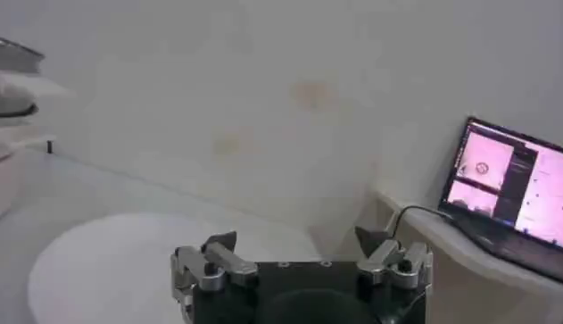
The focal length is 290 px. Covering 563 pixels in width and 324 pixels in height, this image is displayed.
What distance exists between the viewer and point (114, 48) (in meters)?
0.61

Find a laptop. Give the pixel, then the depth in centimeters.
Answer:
[514,195], 68.4 centimeters

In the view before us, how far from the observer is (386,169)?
73.0 centimetres

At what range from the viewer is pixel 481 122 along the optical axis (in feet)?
2.33

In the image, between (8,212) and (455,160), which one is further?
(455,160)

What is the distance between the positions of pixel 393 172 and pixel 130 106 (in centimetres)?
64.0

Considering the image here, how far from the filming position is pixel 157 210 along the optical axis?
0.56 metres

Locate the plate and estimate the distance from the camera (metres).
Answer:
(113, 266), 0.363 metres

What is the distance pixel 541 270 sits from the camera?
459 millimetres

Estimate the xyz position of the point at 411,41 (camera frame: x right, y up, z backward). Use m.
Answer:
(0.301, 0.278, -0.669)

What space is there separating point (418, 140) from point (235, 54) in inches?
19.11

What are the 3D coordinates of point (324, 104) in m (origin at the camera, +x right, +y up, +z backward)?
(0.100, 0.132, -0.679)

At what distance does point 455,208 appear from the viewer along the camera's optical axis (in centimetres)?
68.7

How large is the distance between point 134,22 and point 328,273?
66.7 cm

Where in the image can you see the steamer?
(10, 87)

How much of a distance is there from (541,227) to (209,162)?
79.7cm

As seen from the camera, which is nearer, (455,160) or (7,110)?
(7,110)

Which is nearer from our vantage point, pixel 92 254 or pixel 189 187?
pixel 92 254

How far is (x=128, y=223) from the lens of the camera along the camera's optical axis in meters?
0.44

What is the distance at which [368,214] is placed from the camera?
75.2 centimetres
